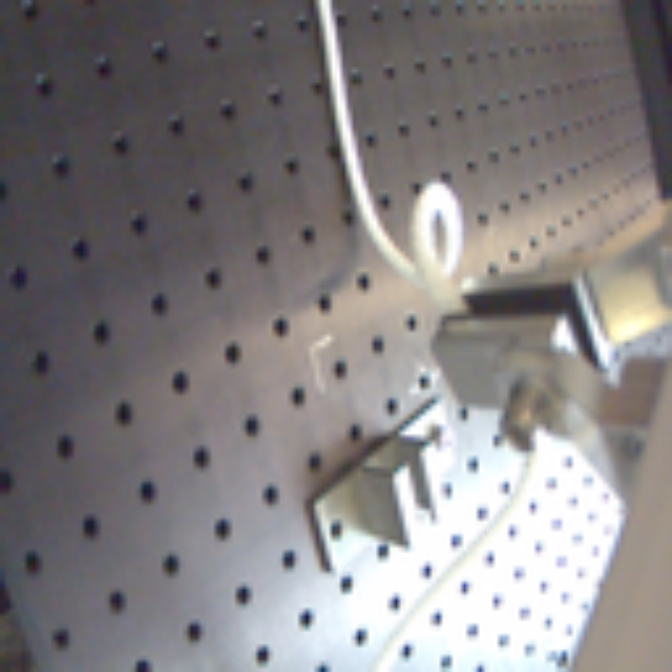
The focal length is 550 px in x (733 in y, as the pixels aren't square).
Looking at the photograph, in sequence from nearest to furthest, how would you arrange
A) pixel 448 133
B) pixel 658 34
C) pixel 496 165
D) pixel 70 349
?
pixel 70 349, pixel 448 133, pixel 496 165, pixel 658 34

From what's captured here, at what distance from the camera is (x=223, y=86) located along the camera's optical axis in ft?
0.73

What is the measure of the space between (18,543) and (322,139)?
0.606 feet

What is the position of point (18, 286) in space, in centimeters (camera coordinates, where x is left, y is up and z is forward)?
(11.6, 1.5, 17.6)

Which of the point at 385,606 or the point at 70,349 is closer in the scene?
the point at 70,349

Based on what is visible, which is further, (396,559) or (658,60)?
(658,60)

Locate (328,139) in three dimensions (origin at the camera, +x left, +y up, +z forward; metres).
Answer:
(0.006, 0.072, 0.255)

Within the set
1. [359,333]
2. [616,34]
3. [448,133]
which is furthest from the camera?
[616,34]

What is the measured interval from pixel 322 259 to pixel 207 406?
0.244 ft

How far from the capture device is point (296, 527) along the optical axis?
9.49 inches

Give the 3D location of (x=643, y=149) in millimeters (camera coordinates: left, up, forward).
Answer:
(-304, 144, 488)

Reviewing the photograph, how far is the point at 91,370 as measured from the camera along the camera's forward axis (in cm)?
18.9

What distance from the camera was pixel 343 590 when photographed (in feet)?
0.86

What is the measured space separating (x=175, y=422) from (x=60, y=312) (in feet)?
0.18

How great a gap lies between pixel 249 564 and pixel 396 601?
0.309 feet

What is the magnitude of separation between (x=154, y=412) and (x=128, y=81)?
0.322 feet

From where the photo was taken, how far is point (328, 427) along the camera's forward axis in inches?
9.93

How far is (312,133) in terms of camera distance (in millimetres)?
250

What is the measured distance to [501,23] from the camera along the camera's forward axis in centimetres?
34.5

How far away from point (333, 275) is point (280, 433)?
60mm

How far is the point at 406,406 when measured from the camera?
28.2cm

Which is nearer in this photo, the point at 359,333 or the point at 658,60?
the point at 359,333

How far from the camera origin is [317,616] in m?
0.25
